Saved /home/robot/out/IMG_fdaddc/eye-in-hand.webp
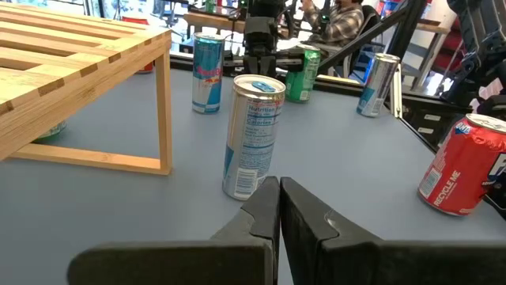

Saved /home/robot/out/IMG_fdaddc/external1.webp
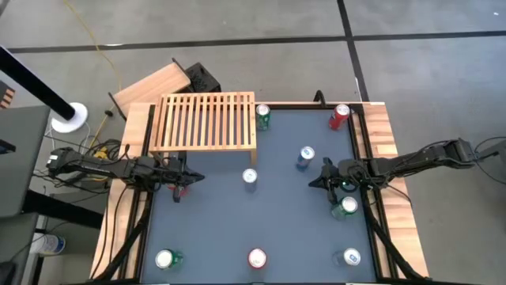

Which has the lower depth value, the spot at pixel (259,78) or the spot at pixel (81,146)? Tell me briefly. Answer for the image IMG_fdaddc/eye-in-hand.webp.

The spot at pixel (259,78) is closer.

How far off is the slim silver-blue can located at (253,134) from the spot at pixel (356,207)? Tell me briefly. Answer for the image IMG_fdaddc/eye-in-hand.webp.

Just about 16.0 cm.

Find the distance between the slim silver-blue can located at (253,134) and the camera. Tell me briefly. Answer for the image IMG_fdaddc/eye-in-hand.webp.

It's 26.2 cm away.

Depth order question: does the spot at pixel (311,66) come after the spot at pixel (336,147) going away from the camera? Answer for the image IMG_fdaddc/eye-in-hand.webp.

yep

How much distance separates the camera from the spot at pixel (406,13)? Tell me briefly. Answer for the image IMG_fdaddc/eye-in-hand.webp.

68.3 cm, roughly.

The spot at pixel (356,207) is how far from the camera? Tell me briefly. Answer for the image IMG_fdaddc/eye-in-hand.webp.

31.1 cm, roughly.

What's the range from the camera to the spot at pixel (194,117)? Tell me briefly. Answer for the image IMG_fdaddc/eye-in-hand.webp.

It's roughly 45.5 cm from the lens.

